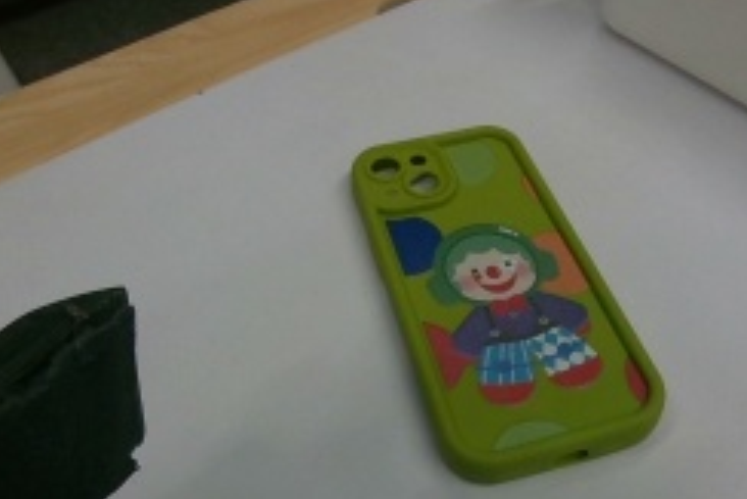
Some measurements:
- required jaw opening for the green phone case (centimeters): 7.4
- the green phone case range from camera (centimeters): 21.9
